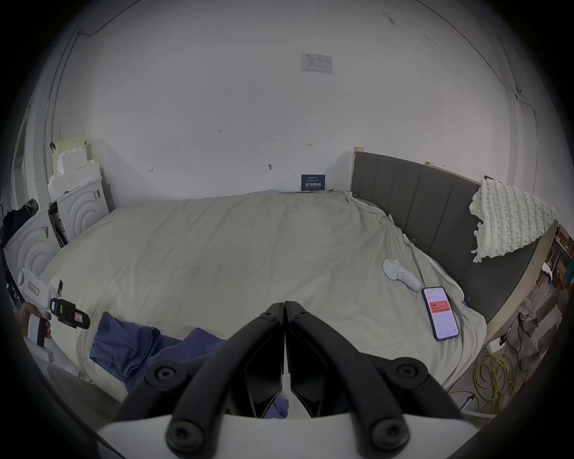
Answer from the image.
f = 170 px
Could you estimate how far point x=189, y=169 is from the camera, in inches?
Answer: 42
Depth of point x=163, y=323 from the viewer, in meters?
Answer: 0.29
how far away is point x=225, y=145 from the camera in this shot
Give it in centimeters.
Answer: 104
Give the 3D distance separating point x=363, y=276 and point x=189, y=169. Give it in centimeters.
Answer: 129
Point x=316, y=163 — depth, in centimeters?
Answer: 115
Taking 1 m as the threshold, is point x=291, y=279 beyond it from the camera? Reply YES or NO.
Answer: NO
